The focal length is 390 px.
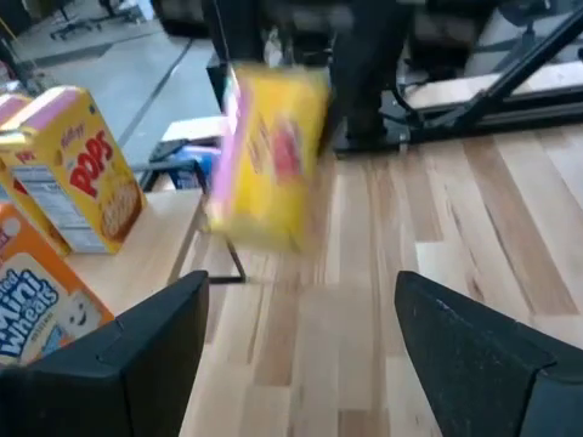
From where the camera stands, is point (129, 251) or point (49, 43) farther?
point (49, 43)

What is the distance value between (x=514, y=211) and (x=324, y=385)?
0.305 metres

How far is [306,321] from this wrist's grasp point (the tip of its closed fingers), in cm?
32.4

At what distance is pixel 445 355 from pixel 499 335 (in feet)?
0.052

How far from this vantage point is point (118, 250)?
337 mm

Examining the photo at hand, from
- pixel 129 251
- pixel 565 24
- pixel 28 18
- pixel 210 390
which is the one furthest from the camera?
pixel 28 18

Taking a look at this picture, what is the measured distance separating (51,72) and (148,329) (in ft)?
16.162

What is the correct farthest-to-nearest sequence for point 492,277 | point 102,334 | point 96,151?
1. point 492,277
2. point 96,151
3. point 102,334

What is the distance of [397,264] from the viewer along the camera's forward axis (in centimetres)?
45.4

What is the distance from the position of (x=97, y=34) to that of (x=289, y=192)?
18.669ft

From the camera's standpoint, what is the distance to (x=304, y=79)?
160 millimetres

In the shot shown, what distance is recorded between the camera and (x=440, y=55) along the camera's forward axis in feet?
0.704

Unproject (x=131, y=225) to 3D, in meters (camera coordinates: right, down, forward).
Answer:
(-0.148, 0.006, 0.357)

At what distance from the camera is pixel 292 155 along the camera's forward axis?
152 millimetres

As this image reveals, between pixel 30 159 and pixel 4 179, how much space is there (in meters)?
0.044

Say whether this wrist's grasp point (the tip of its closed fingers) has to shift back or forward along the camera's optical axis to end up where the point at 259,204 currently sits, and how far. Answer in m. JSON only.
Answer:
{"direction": "forward", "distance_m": 0.039}

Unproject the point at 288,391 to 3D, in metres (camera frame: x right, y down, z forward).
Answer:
(-0.003, 0.163, 0.369)

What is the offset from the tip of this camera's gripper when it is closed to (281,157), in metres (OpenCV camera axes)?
(-0.009, -0.044, 0.042)

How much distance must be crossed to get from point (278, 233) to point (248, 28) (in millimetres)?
106

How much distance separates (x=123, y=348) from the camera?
2.45 inches

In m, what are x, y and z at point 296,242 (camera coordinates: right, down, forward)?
(0.002, 0.009, 0.152)

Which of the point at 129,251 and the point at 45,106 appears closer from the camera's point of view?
the point at 45,106

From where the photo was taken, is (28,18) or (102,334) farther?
(28,18)

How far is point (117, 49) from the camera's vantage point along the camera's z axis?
4.159m

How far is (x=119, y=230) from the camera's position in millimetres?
339

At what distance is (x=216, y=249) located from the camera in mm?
530

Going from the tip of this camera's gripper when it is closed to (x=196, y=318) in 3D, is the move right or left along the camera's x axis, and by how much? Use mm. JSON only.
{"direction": "left", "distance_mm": 27}
